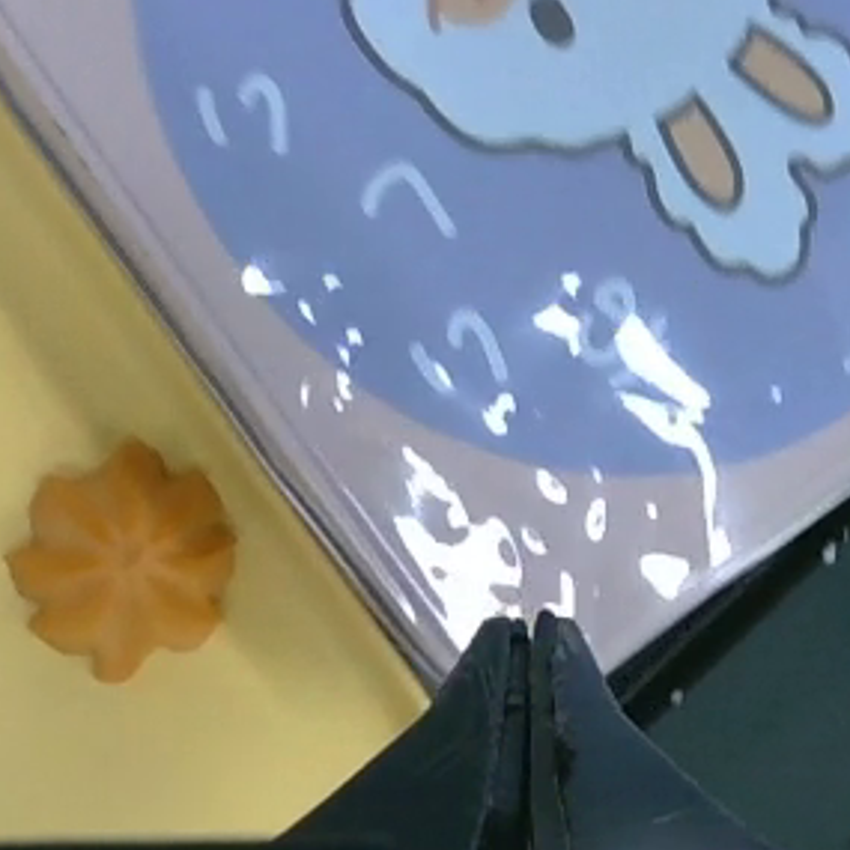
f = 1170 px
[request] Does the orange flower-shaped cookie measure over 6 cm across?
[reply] No
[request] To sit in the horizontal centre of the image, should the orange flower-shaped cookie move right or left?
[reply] Right
